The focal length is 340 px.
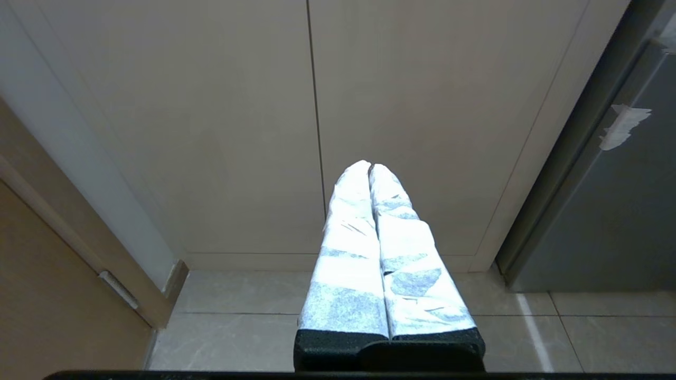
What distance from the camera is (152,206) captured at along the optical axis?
949 millimetres

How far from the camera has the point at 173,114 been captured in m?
0.730

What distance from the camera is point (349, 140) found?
2.547 feet

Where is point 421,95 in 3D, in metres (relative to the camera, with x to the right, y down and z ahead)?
(0.165, -0.198, 0.693)

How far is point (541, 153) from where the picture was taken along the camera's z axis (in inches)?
31.24

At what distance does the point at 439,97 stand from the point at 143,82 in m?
0.583

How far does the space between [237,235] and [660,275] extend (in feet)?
4.110

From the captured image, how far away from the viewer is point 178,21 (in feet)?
1.940

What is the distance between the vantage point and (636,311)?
105.3 cm

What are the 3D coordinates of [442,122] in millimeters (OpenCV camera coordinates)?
(222, -154, 739)

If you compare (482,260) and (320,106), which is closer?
(320,106)

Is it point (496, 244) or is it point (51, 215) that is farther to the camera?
point (496, 244)

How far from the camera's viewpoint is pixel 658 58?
0.554 meters

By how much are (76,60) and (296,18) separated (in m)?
0.419

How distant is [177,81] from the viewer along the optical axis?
2.211 ft

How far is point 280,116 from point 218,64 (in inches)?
6.17
